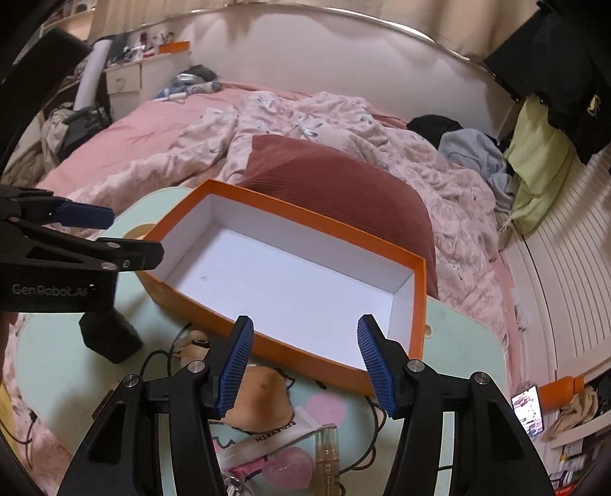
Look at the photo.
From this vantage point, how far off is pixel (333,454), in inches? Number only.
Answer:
5
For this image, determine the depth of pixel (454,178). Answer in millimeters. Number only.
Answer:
748
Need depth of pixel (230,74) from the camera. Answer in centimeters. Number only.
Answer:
101
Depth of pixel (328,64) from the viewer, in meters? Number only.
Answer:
0.88
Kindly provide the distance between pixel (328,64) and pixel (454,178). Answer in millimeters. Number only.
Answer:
820
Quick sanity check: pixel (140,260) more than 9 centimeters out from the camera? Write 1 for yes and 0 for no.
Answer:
1
